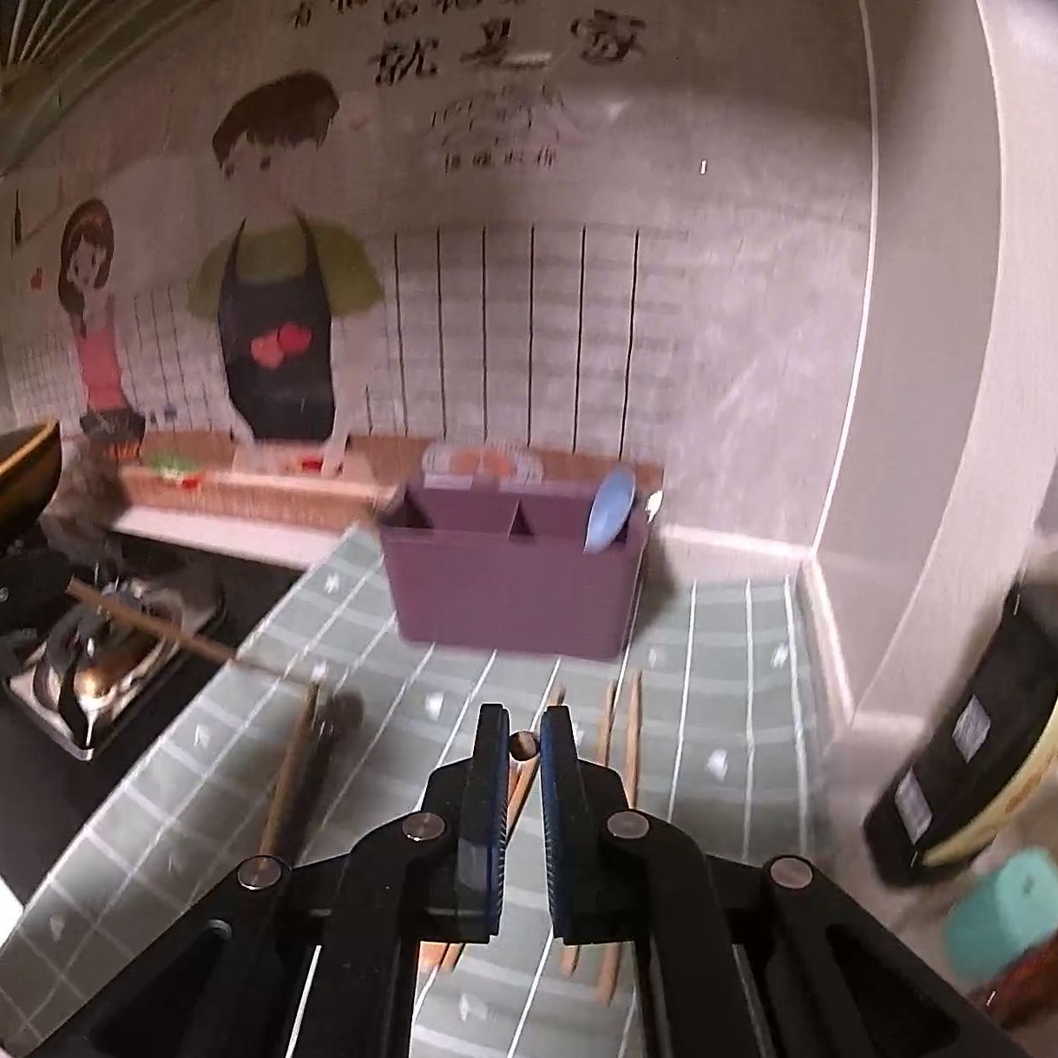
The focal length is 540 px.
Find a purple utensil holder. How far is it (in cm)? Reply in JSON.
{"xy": [484, 567], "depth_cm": 36.7}
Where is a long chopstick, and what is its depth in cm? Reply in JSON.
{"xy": [605, 989], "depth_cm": 20.5}
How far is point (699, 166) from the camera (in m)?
0.288
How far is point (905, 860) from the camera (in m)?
0.215
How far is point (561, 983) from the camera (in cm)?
20.9
